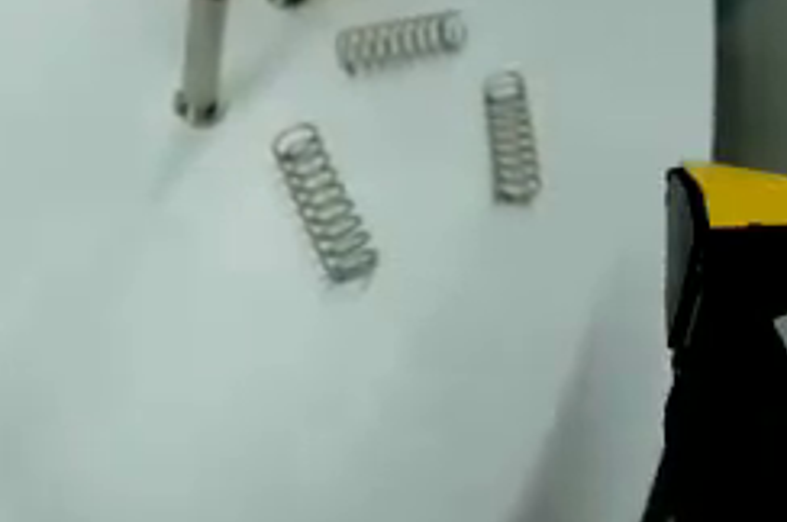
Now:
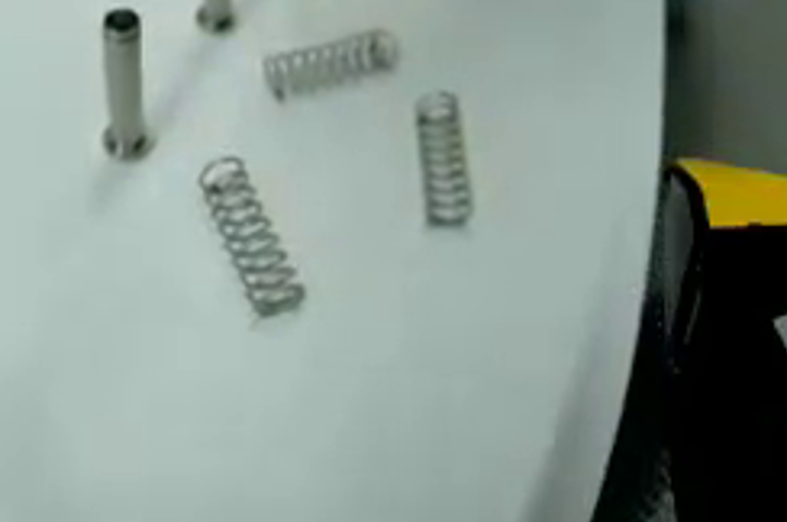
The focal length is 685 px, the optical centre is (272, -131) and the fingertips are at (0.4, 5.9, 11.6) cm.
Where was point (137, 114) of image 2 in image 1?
[214, 76]
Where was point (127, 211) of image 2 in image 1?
[192, 180]
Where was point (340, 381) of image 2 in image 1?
[408, 352]
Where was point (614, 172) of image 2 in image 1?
[661, 158]
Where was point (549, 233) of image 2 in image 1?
[609, 213]
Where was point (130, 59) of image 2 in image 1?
[215, 18]
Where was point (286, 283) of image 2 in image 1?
[360, 249]
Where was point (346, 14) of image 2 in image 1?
out of view
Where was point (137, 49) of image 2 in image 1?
[223, 8]
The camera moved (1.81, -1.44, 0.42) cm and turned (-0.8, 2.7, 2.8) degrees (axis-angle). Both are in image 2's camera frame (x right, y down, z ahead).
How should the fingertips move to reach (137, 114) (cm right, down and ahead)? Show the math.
In image 1: (214, 76)
Lens distortion: too large to triangulate
Estimated depth: about 21.1 cm
Right of the camera: about -4.4 cm
Down from the camera: about 8.0 cm
From the fingertips = (right, down, depth) - fingertips = (-4.4, 8.0, 21.1) - (0.4, 5.9, 11.6) = (-4.8, 2.1, 9.5) cm
Between the fingers? no
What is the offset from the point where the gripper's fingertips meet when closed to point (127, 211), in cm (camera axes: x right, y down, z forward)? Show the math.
In image 1: (192, 180)
Lens distortion: too large to triangulate
Estimated depth: about 20.0 cm
Right of the camera: about -4.7 cm
Down from the camera: about 11.1 cm
From the fingertips = (right, down, depth) - fingertips = (-4.7, 11.1, 20.0) - (0.4, 5.9, 11.6) = (-5.1, 5.2, 8.4) cm
Between the fingers? no
